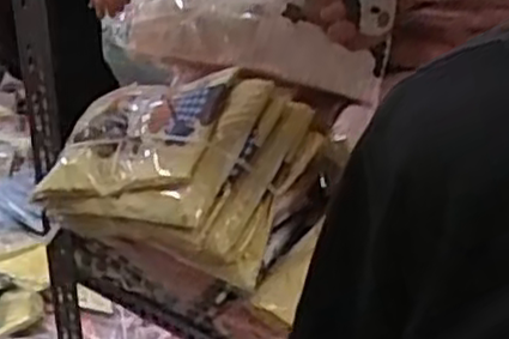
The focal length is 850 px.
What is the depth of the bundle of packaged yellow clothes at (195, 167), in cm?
96.8
